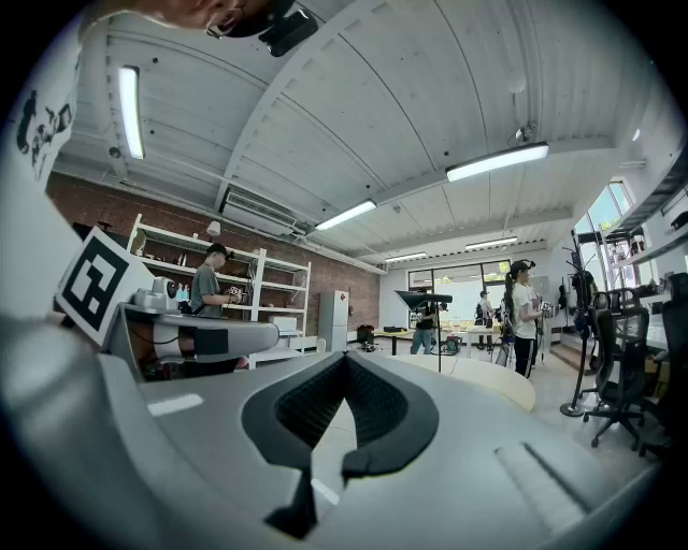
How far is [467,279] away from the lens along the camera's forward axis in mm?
4009

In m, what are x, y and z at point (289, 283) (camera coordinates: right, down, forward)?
(-1.170, 0.191, 3.202)

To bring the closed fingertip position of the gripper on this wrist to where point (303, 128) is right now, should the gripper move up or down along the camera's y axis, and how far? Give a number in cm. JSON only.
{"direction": "up", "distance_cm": 143.3}

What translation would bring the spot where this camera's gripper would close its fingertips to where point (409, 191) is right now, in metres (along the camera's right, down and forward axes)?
(0.763, -1.055, 1.680)

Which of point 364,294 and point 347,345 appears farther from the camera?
point 364,294

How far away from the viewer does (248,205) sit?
2157mm

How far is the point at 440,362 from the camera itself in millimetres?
653

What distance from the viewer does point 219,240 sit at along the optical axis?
7.621ft

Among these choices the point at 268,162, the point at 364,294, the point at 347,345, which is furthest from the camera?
the point at 364,294

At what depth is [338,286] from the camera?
4208mm

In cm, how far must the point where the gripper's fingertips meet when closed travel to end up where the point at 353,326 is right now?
454.2

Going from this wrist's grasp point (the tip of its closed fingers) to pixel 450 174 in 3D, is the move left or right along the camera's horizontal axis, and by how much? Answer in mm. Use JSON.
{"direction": "right", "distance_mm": 1010}

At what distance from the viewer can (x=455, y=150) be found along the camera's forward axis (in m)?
1.27

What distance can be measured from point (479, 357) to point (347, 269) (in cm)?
388.3

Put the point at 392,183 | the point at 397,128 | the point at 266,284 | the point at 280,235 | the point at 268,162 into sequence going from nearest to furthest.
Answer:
the point at 397,128, the point at 268,162, the point at 392,183, the point at 266,284, the point at 280,235

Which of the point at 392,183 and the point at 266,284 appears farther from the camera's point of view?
the point at 266,284

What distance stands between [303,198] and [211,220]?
1660mm

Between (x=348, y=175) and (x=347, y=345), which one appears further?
(x=347, y=345)

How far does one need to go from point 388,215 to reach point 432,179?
1.15 meters

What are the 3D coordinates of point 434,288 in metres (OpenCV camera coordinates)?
(2.689, 0.452, 4.609)

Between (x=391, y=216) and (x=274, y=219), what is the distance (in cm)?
201.8

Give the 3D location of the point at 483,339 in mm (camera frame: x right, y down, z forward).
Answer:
(3369, 1644, 3154)

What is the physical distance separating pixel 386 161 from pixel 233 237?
2.69m

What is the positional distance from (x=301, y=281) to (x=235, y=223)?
1.61 meters

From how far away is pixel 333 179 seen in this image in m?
1.93

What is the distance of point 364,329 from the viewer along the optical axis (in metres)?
4.41

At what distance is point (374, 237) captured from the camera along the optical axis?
11.899 feet
